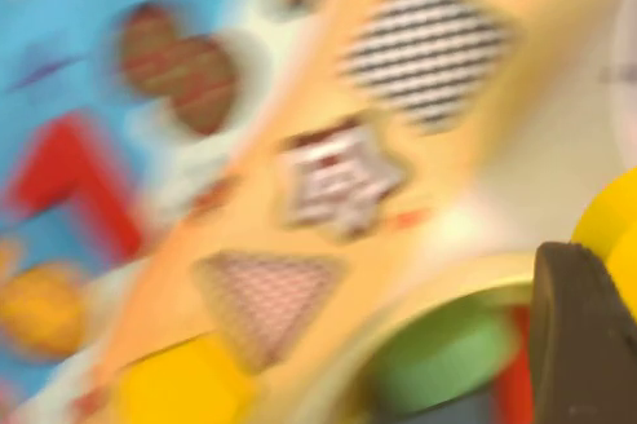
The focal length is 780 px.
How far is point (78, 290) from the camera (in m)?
0.219
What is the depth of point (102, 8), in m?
0.207
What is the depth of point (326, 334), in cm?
22.0
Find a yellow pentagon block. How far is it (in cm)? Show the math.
Position in the image: (186, 393)
Edge pixels: (116, 387), (255, 387)
Apparent span = 255 − 116 = 139 px
Physical span ≈ 3.9 cm
Distance = focal length × physical span ÷ apparent span = 780 × 3.9 ÷ 139 = 21.9 cm
